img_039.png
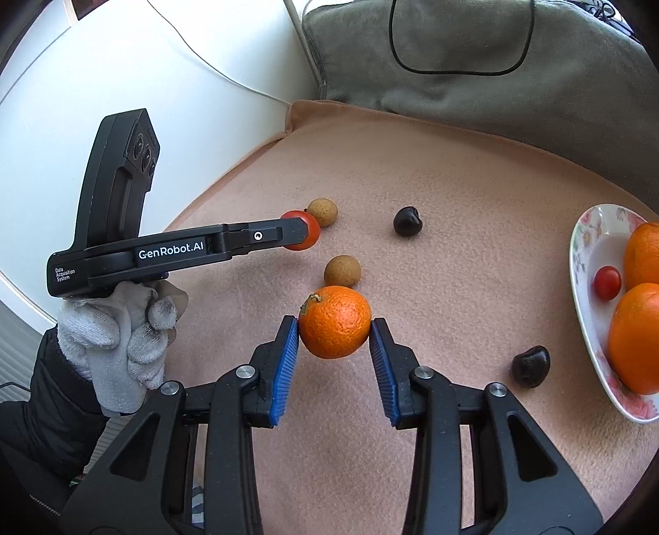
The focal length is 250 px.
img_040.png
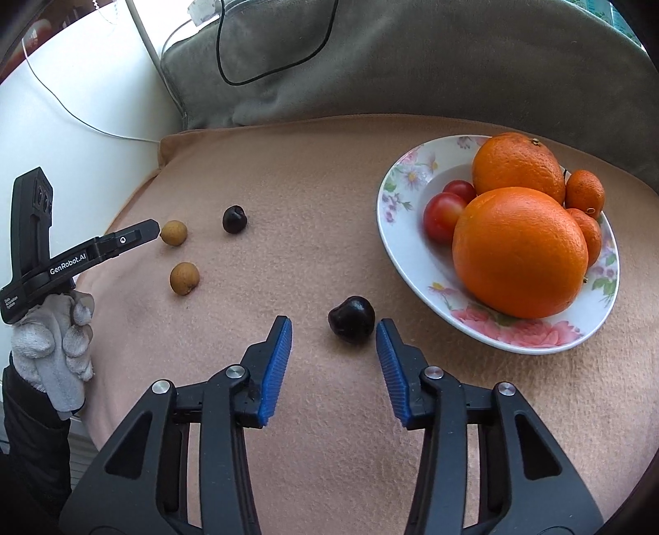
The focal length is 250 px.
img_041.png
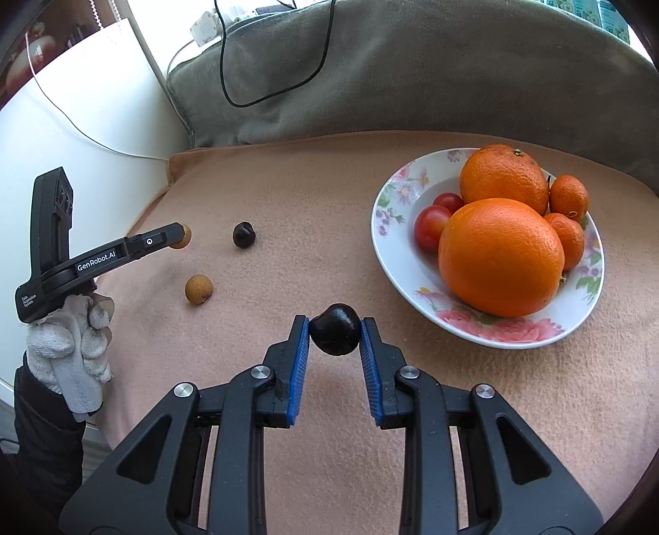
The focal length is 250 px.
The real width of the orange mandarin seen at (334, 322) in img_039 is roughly 3 centimetres.
